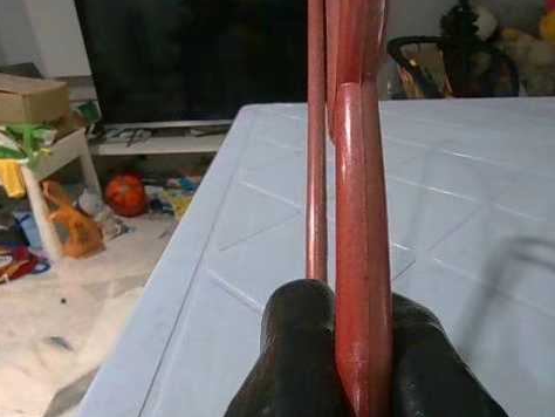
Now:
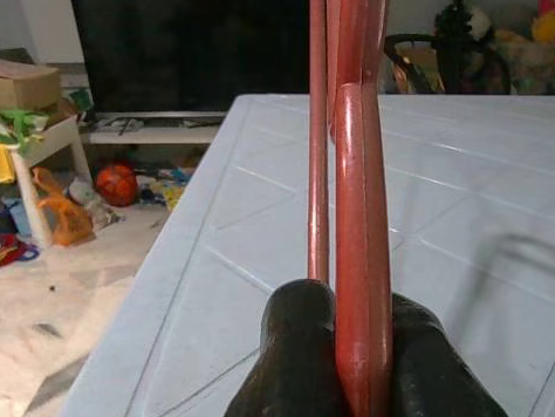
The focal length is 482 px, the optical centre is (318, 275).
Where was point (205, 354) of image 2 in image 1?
[206, 393]
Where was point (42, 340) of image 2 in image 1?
[54, 353]
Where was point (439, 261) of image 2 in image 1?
[453, 281]
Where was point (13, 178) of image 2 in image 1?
[23, 192]
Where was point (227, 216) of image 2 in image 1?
[231, 236]
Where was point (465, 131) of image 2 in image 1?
[475, 137]
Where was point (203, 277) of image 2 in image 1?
[204, 304]
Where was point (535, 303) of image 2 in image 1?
out of view
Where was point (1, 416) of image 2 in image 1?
out of view
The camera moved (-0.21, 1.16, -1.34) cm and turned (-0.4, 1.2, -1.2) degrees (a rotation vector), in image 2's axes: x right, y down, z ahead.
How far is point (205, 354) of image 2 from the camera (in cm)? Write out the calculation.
In image 1: (206, 393)
Lens distortion: small
With the camera's turn undone = (206, 393) rotated by (0.4, -1.2, 1.2) degrees = (193, 388)
Parallax in y = 388 - 354 = 34 px
Pixels from centre = 388 - 275 = 113 px
Depth = (focal length · move down - pixels from centre · move ahead) / parallax = (482 · 1.16 - 113 · (-1.34)) / 34 = (559.12 - (-151.42)) / 34 = 710.54 / 34 = 20.9 cm
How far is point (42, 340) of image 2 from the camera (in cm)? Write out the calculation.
In image 1: (54, 353)
Lens distortion: small
With the camera's turn undone = (54, 353) rotated by (0.4, -1.2, 1.2) degrees = (39, 345)
Parallax in y = 345 - 340 = 5 px, too small to triangulate
Depth ≈ 141.6 cm
